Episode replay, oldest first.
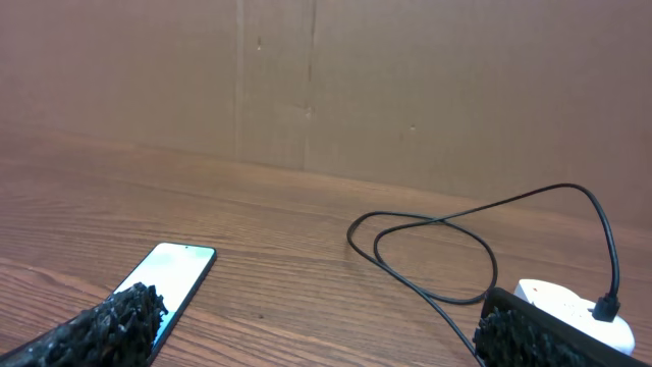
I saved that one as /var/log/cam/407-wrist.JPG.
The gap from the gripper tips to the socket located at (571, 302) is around 312 mm.
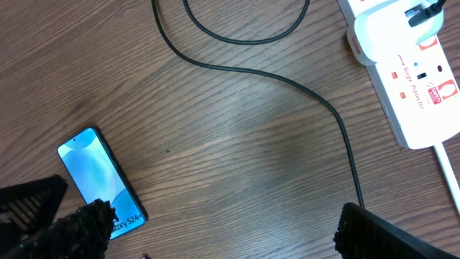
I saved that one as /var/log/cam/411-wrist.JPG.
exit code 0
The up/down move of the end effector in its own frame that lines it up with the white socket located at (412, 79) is 19 mm up.
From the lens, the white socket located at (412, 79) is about 236 mm away.
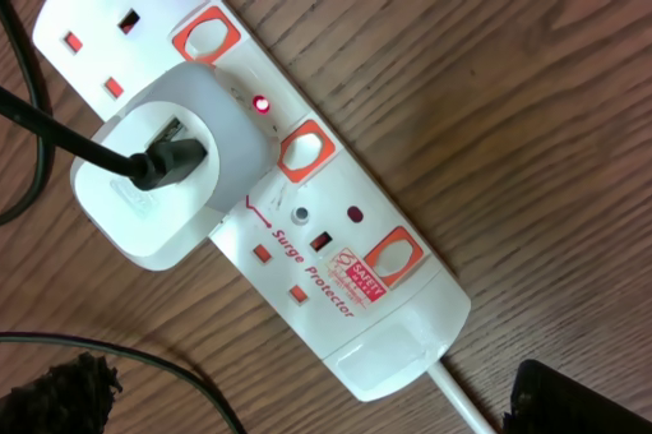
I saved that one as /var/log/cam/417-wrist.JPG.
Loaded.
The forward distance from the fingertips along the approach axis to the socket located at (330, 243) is 73 mm.
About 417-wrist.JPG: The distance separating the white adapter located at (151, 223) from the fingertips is 78 mm.
